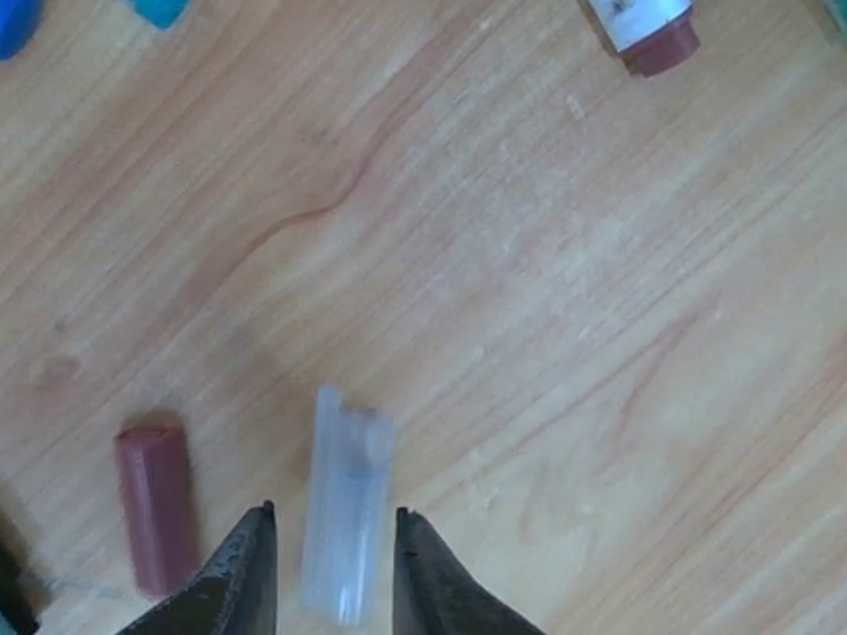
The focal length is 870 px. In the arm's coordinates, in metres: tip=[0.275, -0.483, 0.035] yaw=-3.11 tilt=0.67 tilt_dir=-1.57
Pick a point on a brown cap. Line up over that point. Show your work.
Brown cap: at (156, 488)
Where the gripper would land: (335, 499)
Error right in the picture: about -0.033 m
Error up in the picture: about 0.004 m
Picture right, in the arm's axes = (cos(yaw), sin(yaw)) = (cos(-3.11), sin(-3.11)) = (-1.000, -0.032)
Picture up, in the arm's axes = (-sin(yaw), cos(yaw)) = (0.032, -1.000)
Move = error right * picture right + error up * picture up = -0.033 * (-1.000, -0.032) + 0.004 * (0.032, -1.000) = (0.033, -0.003) m
Goal = tip + move = (0.275, -0.483) + (0.033, -0.003) = (0.308, -0.486) m
Length of the move = sqrt(0.033^2 + (-0.003)^2) = 0.033 m
Lined up before moving (within 0.02 m)? 0.033 >= 0.02, so no
